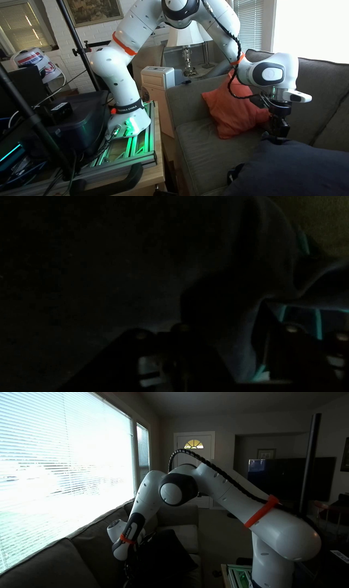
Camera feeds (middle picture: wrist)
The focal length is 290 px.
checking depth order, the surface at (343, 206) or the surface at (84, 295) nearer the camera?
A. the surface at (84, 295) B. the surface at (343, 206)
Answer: A.
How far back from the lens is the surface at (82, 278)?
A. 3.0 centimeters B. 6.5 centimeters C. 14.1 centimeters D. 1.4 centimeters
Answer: C.
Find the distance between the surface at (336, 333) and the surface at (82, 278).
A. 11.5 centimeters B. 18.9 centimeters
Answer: A.
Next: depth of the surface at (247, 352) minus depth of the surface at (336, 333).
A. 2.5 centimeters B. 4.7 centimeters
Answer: A.
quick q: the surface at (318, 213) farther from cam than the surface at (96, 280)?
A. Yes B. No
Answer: A.
